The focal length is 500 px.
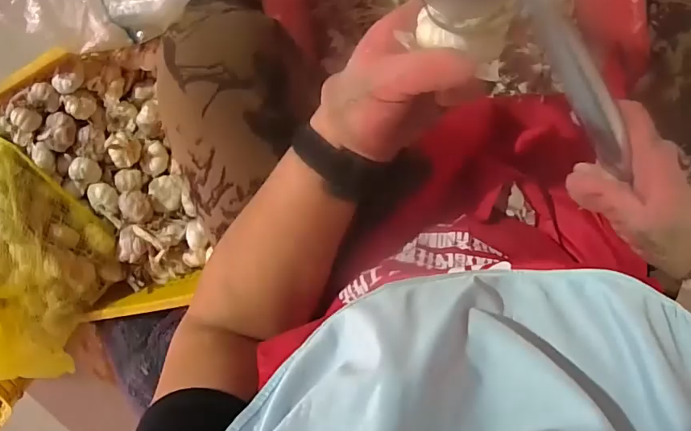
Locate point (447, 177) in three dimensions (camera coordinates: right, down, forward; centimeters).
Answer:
(9.9, -3.6, 47.1)

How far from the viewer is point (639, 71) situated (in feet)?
1.526

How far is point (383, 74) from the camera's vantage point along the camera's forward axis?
10.63 inches

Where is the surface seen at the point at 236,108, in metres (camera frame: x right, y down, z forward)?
(-0.077, -0.073, 0.335)

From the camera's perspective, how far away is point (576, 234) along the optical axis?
44.3cm

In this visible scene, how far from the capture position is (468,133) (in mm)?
471

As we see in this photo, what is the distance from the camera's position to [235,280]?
0.325 m

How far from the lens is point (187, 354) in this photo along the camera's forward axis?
1.040 ft

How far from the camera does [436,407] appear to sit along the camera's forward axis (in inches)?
7.19

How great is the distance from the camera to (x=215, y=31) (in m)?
0.319

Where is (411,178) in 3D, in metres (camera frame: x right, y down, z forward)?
(0.051, -0.028, 0.376)

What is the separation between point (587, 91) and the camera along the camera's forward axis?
0.248 meters

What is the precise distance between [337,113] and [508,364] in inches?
6.96

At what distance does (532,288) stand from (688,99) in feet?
0.946
